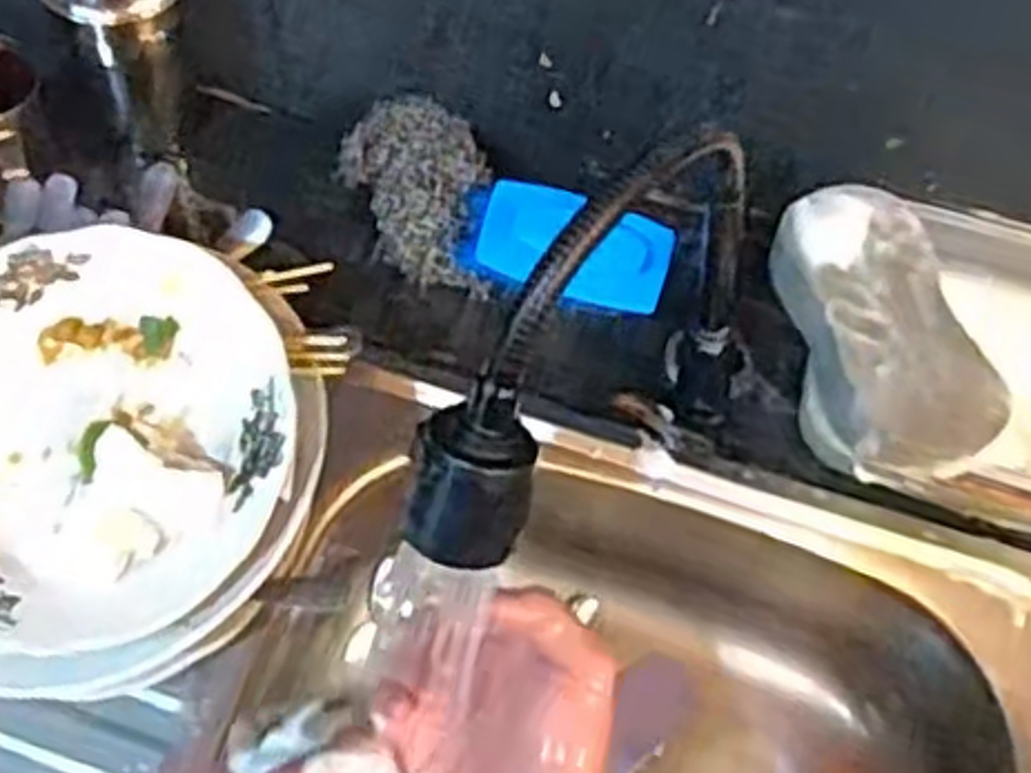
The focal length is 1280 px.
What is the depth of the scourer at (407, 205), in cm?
74.8
